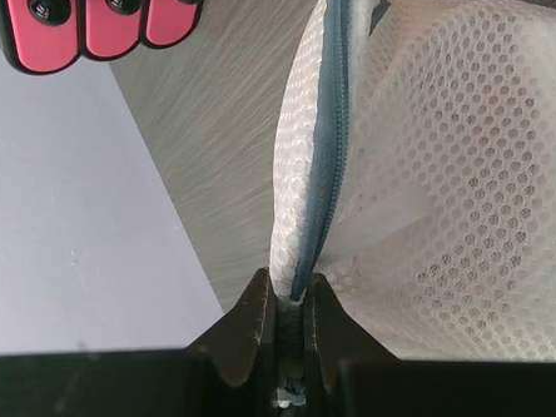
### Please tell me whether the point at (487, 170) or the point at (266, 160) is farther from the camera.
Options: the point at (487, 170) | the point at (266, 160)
the point at (266, 160)

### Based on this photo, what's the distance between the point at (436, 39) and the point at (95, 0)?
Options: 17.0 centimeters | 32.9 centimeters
32.9 centimeters

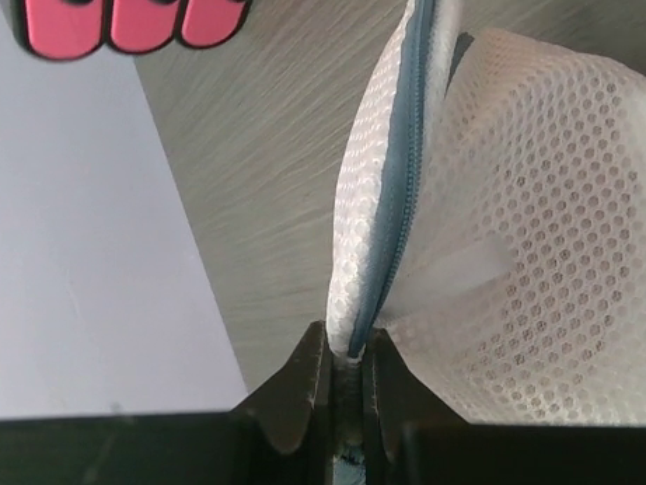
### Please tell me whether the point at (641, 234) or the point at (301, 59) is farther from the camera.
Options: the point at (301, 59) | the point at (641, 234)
the point at (301, 59)

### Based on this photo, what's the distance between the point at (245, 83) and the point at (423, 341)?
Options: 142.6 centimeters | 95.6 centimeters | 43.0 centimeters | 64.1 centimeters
43.0 centimeters

